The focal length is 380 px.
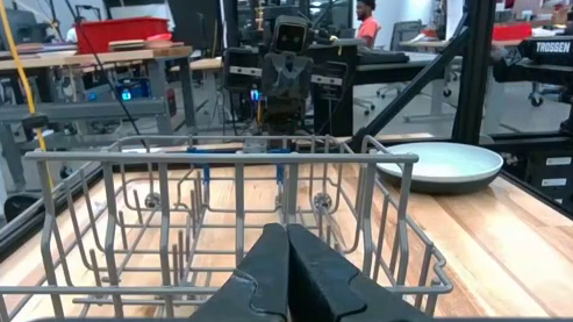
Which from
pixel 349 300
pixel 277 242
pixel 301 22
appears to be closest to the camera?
pixel 349 300

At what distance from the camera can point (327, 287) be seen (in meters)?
0.069

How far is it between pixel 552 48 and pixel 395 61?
0.520 metres

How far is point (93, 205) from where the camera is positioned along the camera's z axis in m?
0.563

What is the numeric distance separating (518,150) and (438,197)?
1.089 ft

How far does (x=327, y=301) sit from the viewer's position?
0.218 ft

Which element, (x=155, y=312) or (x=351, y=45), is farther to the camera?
(x=351, y=45)

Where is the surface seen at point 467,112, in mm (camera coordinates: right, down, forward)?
(349, -94, 760)

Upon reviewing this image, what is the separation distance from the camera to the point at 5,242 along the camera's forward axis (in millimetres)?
454

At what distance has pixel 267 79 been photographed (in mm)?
546

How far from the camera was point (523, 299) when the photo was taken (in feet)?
1.179

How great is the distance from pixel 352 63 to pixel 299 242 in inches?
21.94

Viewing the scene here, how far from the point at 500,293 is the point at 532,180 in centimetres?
54.4

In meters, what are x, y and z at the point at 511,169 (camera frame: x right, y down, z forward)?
(0.460, 0.018, 0.805)

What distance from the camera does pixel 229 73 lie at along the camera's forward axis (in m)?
0.582

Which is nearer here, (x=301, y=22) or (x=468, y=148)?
(x=301, y=22)

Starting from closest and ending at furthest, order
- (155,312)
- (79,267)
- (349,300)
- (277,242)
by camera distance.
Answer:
1. (349,300)
2. (277,242)
3. (155,312)
4. (79,267)

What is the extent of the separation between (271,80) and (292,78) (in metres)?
0.032

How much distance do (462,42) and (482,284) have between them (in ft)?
1.628

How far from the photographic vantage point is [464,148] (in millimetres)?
703

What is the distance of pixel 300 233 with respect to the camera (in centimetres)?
9.7

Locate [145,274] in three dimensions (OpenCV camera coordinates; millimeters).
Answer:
(-156, 126, 399)
